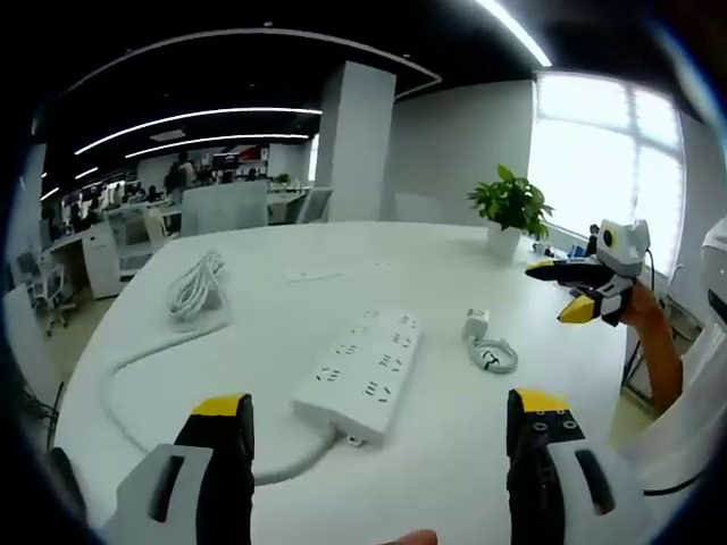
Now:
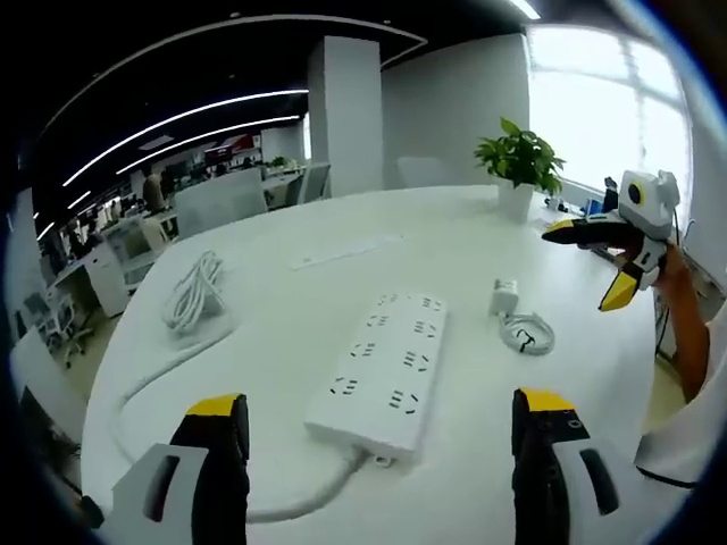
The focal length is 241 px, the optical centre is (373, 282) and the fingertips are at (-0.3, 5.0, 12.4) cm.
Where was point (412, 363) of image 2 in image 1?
[387, 364]
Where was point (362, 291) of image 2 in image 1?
[349, 306]
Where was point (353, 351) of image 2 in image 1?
[338, 349]
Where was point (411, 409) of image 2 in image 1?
[384, 398]
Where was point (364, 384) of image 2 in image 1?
[345, 374]
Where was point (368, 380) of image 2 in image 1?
[348, 372]
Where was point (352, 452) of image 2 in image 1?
[329, 430]
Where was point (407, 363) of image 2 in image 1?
[382, 363]
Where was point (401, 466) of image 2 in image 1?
[371, 447]
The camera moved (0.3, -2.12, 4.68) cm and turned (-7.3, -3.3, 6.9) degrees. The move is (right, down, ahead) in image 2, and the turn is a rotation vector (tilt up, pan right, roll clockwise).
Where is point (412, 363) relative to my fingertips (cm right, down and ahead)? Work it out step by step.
In image 1: (387, 364)
Lens distortion: small
Corrected for the turn = (387, 364) rotated by (7.3, 3.3, -6.9) degrees = (408, 328)
Parallax in y = 328 - 363 = -35 px
Pixels from centre = 328 - 282 = 46 px
Depth = (focal length × move down - pixels from centre × move ahead) / parallax = (241 × (-2.12) - 46 × 4.68) / (-35) = (-510.92 - 215.28) / (-35) = -726.2 / (-35) = 20.7 cm
Right of the camera ≈ 3.6 cm
Down from the camera ≈ 7.4 cm
Offset = (right, down, depth) - fingertips = (3.6, 7.4, 20.7) - (-0.3, 5.0, 12.4) = (3.9, 2.4, 8.3) cm
Is that point where the fingertips would close? no
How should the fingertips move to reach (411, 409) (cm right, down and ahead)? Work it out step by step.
In image 1: (384, 398)
Lens distortion: large, but it mostly cancels out here
Corrected for the turn = (384, 398) rotated by (7.3, 3.3, -6.9) degrees = (409, 360)
Parallax in y = 360 - 409 = -49 px
Pixels from centre = 360 - 282 = 78 px
Depth = (focal length × move down - pixels from centre × move ahead) / parallax = (241 × (-2.12) - 78 × 4.68) / (-49) = (-510.92 - 365.04) / (-49) = -875.96 / (-49) = 17.9 cm
Right of the camera ≈ 3.2 cm
Down from the camera ≈ 10.6 cm
Offset = (right, down, depth) - fingertips = (3.2, 10.6, 17.9) - (-0.3, 5.0, 12.4) = (3.5, 5.6, 5.5) cm
Is that point where the fingertips would close? no
